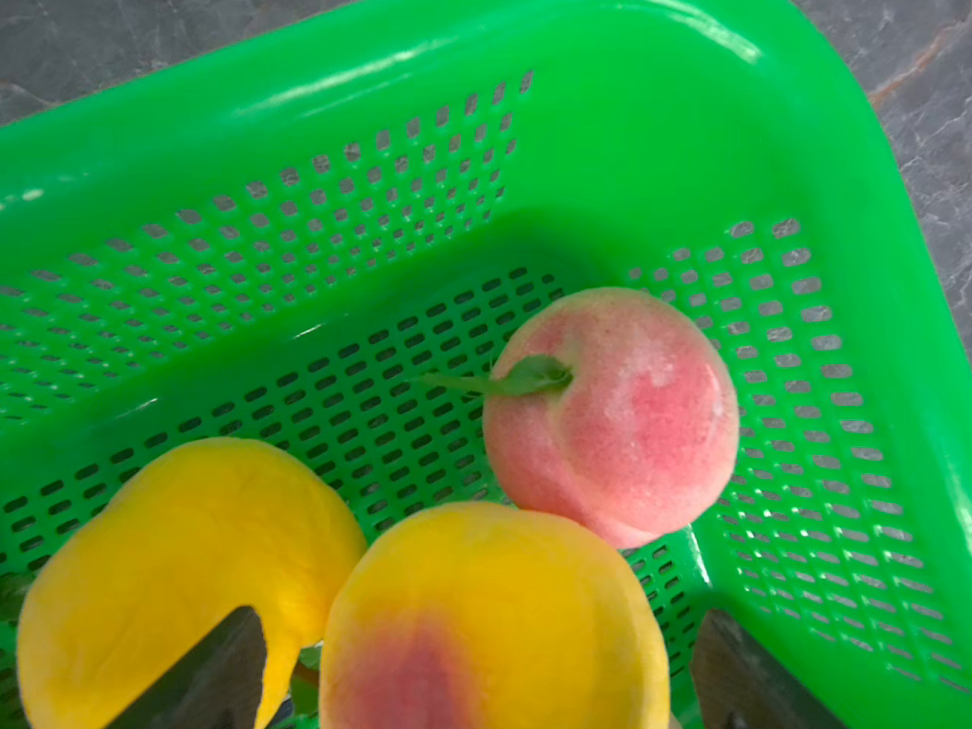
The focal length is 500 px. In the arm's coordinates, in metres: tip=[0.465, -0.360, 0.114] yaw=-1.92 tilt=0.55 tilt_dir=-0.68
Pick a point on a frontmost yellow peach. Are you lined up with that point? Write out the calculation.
Frontmost yellow peach: pixel (497, 673)
Where the gripper would land: (472, 636)
Gap right in the picture ~ 0.003 m
Gap up in the picture ~ -0.002 m
Picture right, in the arm's axes = (cos(yaw), sin(yaw)) = (cos(-1.92), sin(-1.92)) = (-0.342, -0.940)
Picture up, in the arm's axes = (-sin(yaw), cos(yaw)) = (0.940, -0.342)
Move = gap right * picture right + gap up * picture up = 0.003 * (-0.342, -0.940) + (-0.002) * (0.940, -0.342) = (-0.003, -0.002) m
Target = tip + move = (0.465, -0.360) + (-0.003, -0.002) = (0.462, -0.362) m
Distance to move = sqrt((-0.003)**2 + (-0.002)**2) = 0.004 m
Lined up (within 0.02 m)? 0.004 < 0.02, so yes
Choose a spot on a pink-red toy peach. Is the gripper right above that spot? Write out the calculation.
Pink-red toy peach: pixel (612, 449)
Where the gripper would land: (472, 636)
Gap right in the picture ~ 0.039 m
Gap up in the picture ~ 0.029 m
Picture right, in the arm's axes = (cos(yaw), sin(yaw)) = (cos(-1.92), sin(-1.92)) = (-0.342, -0.940)
Picture up, in the arm's axes = (-sin(yaw), cos(yaw)) = (0.940, -0.342)
Move = gap right * picture right + gap up * picture up = 0.039 * (-0.342, -0.940) + 0.029 * (0.940, -0.342) = (0.014, -0.047) m
Target = tip + move = (0.465, -0.360) + (0.014, -0.047) = (0.479, -0.407) m
Distance to move = sqrt(0.014**2 + (-0.047)**2) = 0.049 m
Lined up (within 0.02 m)? 0.049 >= 0.02, so no
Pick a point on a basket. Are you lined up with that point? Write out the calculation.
Basket: pixel (294, 222)
Where the gripper would land: (472, 636)
Gap right in the picture ~ -0.037 m
Gap up in the picture ~ 0.082 m
Picture right, in the arm's axes = (cos(yaw), sin(yaw)) = (cos(-1.92), sin(-1.92)) = (-0.342, -0.940)
Picture up, in the arm's axes = (-sin(yaw), cos(yaw)) = (0.940, -0.342)
Move = gap right * picture right + gap up * picture up = -0.037 * (-0.342, -0.940) + 0.082 * (0.940, -0.342) = (0.090, 0.007) m
Target = tip + move = (0.465, -0.360) + (0.090, 0.007) = (0.555, -0.353) m
Distance to move = sqrt(0.090**2 + 0.007**2) = 0.090 m
Lined up (within 0.02 m)? 0.090 >= 0.02, so no
